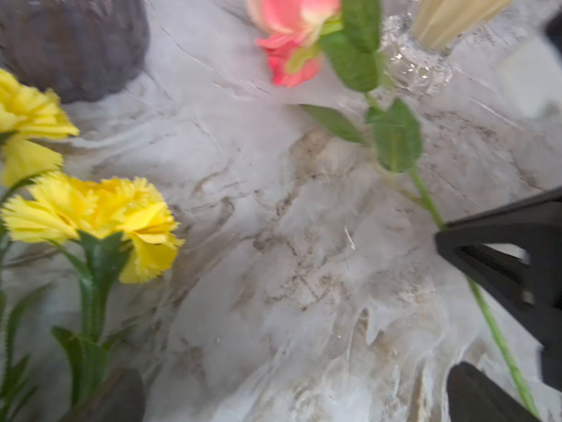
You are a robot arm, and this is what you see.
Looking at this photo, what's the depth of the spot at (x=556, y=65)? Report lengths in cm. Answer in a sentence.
The estimated depth of the spot at (x=556, y=65) from the camera is 10.6 cm.
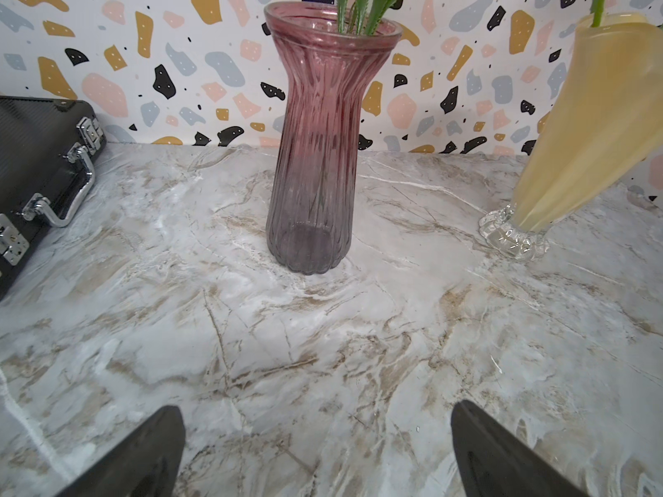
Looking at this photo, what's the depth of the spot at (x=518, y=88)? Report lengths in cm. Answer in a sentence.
The estimated depth of the spot at (x=518, y=88) from the camera is 55.9 cm.
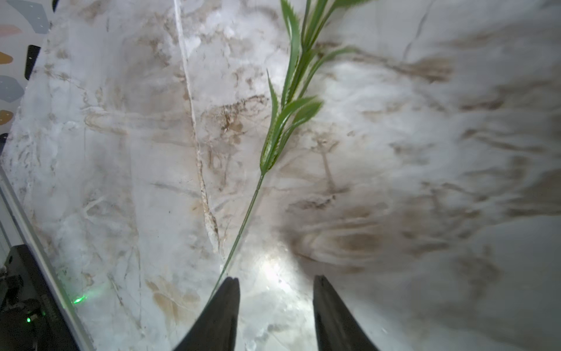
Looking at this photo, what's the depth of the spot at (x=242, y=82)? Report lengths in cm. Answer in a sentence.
The estimated depth of the spot at (x=242, y=82) from the camera is 15.2 cm.
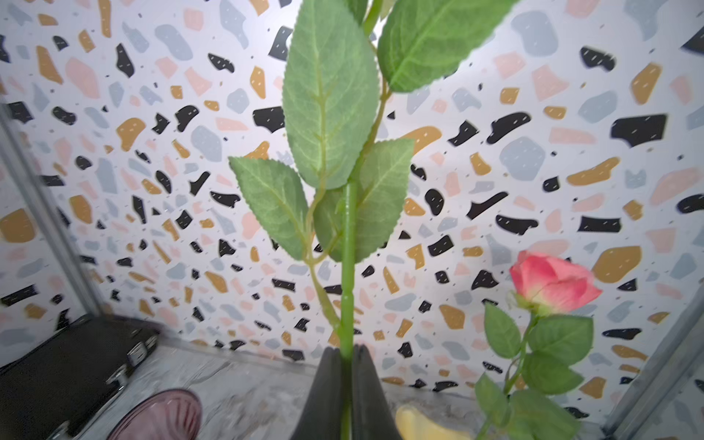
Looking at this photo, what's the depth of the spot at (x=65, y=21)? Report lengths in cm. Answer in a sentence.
The estimated depth of the spot at (x=65, y=21) from the camera is 38.9 cm.
